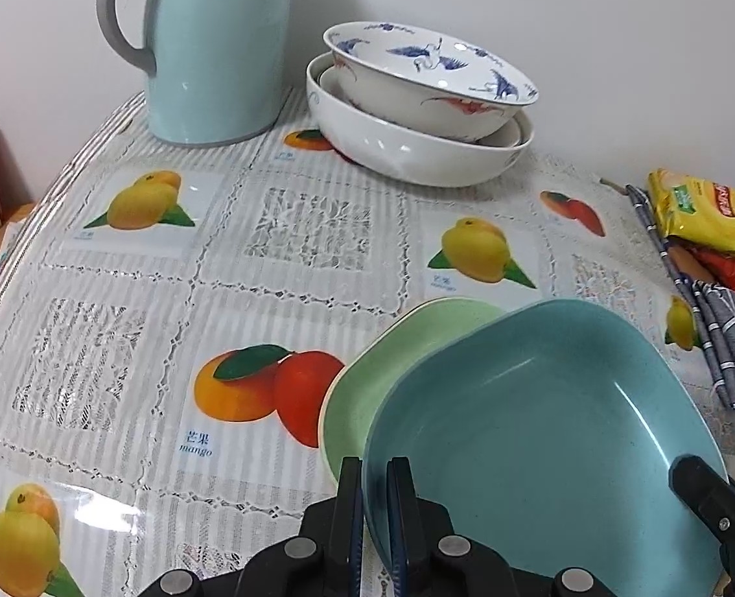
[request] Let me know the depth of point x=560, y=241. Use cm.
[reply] 32.1 cm
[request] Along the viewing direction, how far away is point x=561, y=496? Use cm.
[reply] 13.2 cm
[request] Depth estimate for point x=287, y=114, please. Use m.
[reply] 0.359 m
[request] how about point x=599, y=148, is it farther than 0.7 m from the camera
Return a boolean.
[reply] False
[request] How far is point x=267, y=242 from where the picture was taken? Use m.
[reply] 0.250 m
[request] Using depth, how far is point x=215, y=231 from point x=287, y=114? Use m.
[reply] 0.178 m
